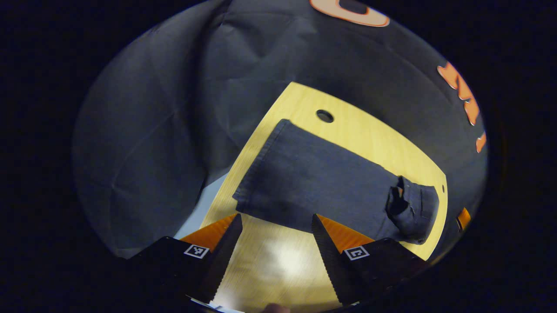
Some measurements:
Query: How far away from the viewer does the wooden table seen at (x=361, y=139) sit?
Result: Estimated at 35.1 centimeters.
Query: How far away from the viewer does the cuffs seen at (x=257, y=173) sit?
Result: Estimated at 24.3 centimeters.
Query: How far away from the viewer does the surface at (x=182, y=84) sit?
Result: Estimated at 30.4 centimeters.
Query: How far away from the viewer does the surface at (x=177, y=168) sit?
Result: Estimated at 48.7 centimeters.
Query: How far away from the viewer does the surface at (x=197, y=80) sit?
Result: Estimated at 36.3 centimeters.
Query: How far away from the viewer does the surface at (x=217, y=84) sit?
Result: Estimated at 45.5 centimeters.
